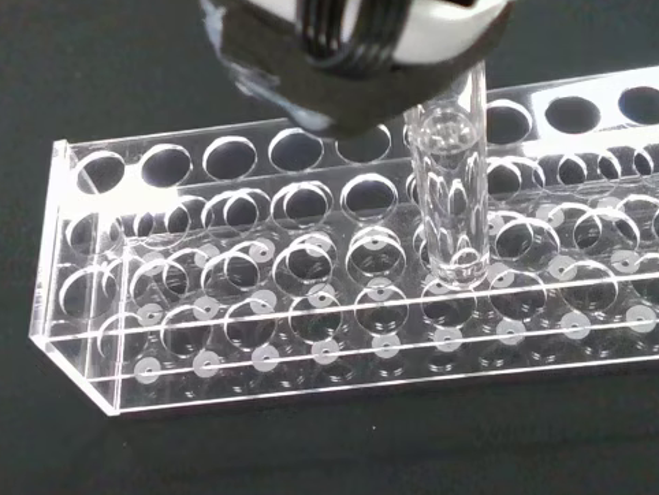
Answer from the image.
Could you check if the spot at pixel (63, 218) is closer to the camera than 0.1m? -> no
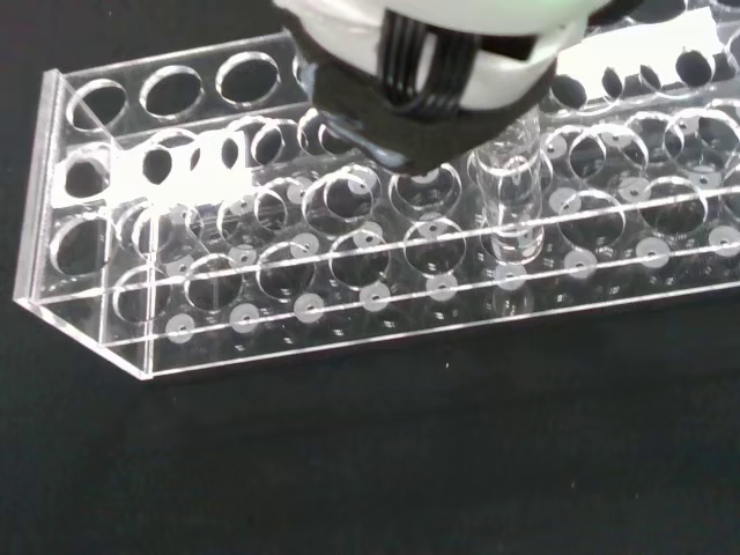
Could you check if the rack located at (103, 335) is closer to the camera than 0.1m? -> no
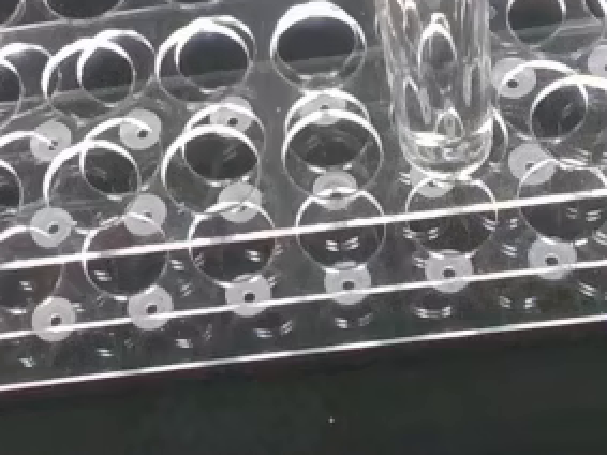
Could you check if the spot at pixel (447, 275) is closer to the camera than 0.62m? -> yes
